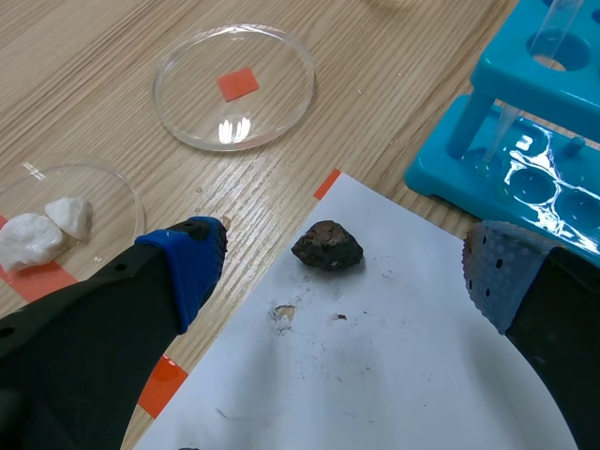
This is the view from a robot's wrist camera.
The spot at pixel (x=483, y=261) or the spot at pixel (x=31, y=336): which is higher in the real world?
the spot at pixel (x=31, y=336)
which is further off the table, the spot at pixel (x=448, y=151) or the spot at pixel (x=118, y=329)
the spot at pixel (x=118, y=329)
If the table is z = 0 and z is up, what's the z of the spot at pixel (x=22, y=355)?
0.099 meters
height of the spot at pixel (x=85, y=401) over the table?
0.082 meters
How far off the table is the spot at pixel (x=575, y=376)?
0.068 meters
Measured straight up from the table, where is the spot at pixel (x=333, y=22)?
0.000 meters
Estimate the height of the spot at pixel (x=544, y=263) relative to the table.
0.074 meters
